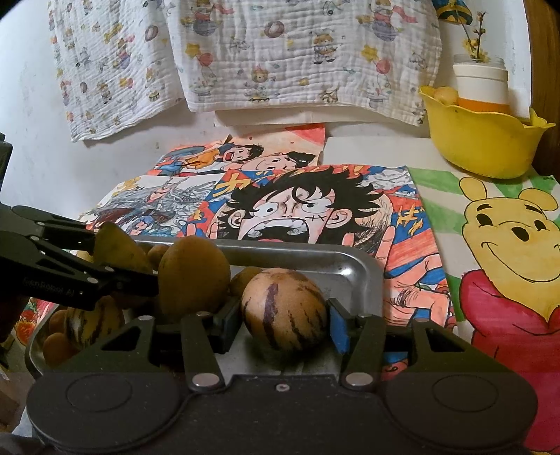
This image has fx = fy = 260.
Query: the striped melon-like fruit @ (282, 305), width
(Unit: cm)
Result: 4.1 centimetres
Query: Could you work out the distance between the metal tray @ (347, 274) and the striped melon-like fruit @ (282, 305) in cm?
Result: 8.7 centimetres
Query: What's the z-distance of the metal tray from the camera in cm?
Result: 19.1 centimetres
